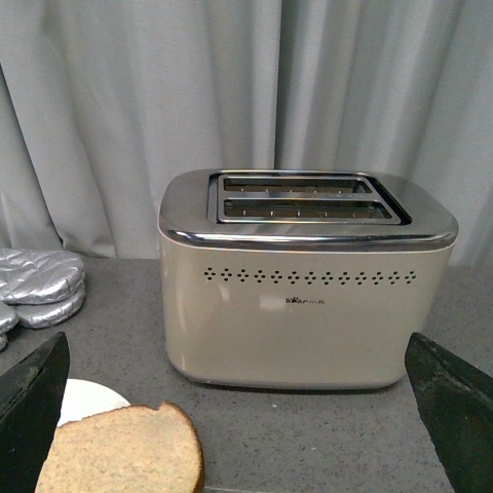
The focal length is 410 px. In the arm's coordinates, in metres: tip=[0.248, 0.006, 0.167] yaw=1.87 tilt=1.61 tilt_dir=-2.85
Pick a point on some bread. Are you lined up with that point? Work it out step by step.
Bread: at (135, 449)
Spot straight below the gripper: below the image
Offset right in the image ≈ -0.063 m
Offset up in the image ≈ 0.136 m
Image right, in the arm's axes = (cos(yaw), sin(yaw)) = (cos(1.87), sin(1.87)) = (-0.295, 0.956)
Image up, in the arm's axes = (-sin(yaw), cos(yaw)) = (-0.956, -0.295)
Move = offset right · image right + offset up · image up = -0.063 · (-0.295, 0.956) + 0.136 · (-0.956, -0.295) = (-0.111, -0.100) m
New position = tip + move = (0.248, 0.006) + (-0.111, -0.100) = (0.137, -0.094) m
Length of the move = √((-0.111)² + (-0.100)²) = 0.149 m
Lined up (within 0.02 m)? 0.149 ≥ 0.02, so no
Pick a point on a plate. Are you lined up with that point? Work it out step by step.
Plate: at (86, 397)
Spot straight below the gripper: below the image
Offset right in the image ≈ -0.119 m
Offset up in the image ≈ 0.199 m
Image right, in the arm's axes = (cos(yaw), sin(yaw)) = (cos(1.87), sin(1.87)) = (-0.295, 0.956)
Image up, in the arm's axes = (-sin(yaw), cos(yaw)) = (-0.956, -0.295)
Move = offset right · image right + offset up · image up = -0.119 · (-0.295, 0.956) + 0.199 · (-0.956, -0.295) = (-0.155, -0.172) m
New position = tip + move = (0.248, 0.006) + (-0.155, -0.172) = (0.093, -0.166) m
Length of the move = √((-0.155)² + (-0.172)²) = 0.232 m
Lined up (within 0.02 m)? 0.232 ≥ 0.02, so no
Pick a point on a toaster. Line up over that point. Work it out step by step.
Toaster: at (301, 276)
Spot straight below the gripper: below the image
Offset right in the image ≈ 0.073 m
Offset up in the image ≈ 0.199 m
Image right, in the arm's axes = (cos(yaw), sin(yaw)) = (cos(1.87), sin(1.87)) = (-0.295, 0.956)
Image up, in the arm's axes = (-sin(yaw), cos(yaw)) = (-0.956, -0.295)
Move = offset right · image right + offset up · image up = 0.073 · (-0.295, 0.956) + 0.199 · (-0.956, -0.295) = (-0.212, 0.011) m
New position = tip + move = (0.248, 0.006) + (-0.212, 0.011) = (0.036, 0.017) m
Length of the move = √((-0.212)² + 0.011²) = 0.212 m
Lined up to begin with (within 0.02 m)? 0.212 ≥ 0.02, so no
